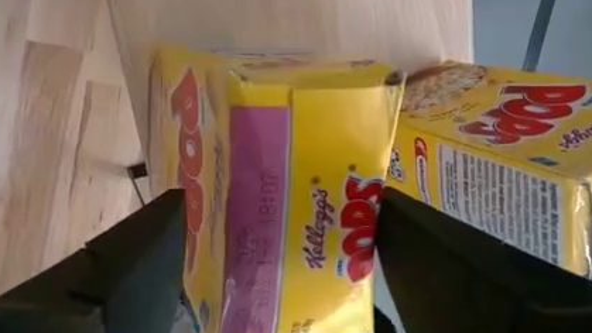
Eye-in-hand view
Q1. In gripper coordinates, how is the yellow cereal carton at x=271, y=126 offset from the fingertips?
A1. Left 0.004 m, up 0.023 m and back 0.007 m.

